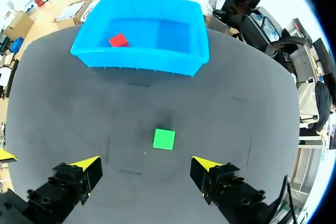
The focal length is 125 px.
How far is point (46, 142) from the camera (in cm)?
21.3
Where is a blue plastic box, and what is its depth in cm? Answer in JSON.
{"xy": [141, 60], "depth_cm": 18.7}
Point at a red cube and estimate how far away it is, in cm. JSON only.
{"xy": [118, 40], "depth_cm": 19.8}
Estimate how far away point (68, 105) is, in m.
0.220
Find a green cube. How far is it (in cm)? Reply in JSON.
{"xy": [164, 138], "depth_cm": 18.0}
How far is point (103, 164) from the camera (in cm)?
20.6
